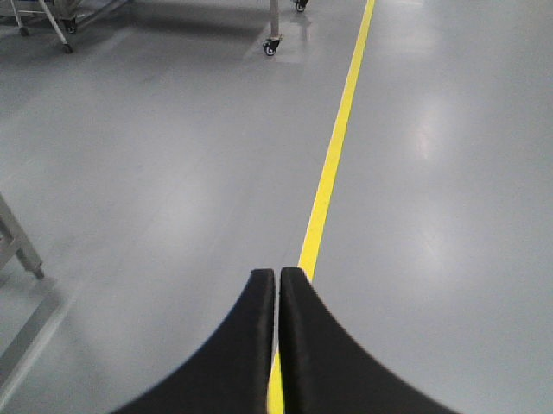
Along the depth axis, the surface at x=276, y=198 lies beyond the surface at x=318, y=354 by 1.52 m.
Taking depth into account, the surface at x=318, y=354 and the surface at x=138, y=118 are 2.10 m apart.
The surface at x=495, y=333 sits 1.18 m from the camera.
The range from the camera to the surface at x=54, y=74 is 2.41 m.
Along the camera's viewing axis, the surface at x=138, y=118 is 2.04 m out.
Between the surface at x=495, y=333 and the surface at x=276, y=198, the distance is 0.81 m.
Seen from the camera, the surface at x=412, y=272 lies at a depth of 1.33 m.
Looking through the camera, the surface at x=348, y=82 is about 2.25 m away.
